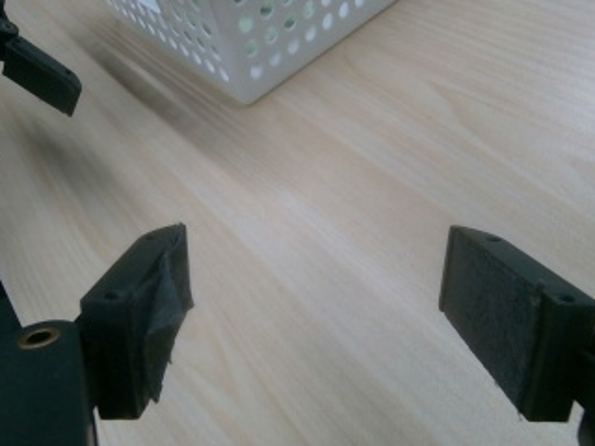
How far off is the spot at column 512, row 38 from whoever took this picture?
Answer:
25.8 cm
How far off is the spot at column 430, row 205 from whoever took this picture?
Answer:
20.1 cm
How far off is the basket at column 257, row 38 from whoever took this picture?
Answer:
22.5 cm
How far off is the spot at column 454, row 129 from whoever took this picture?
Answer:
22.5 cm
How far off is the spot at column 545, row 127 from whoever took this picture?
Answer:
21.8 cm
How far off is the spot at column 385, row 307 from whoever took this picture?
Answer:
17.6 cm
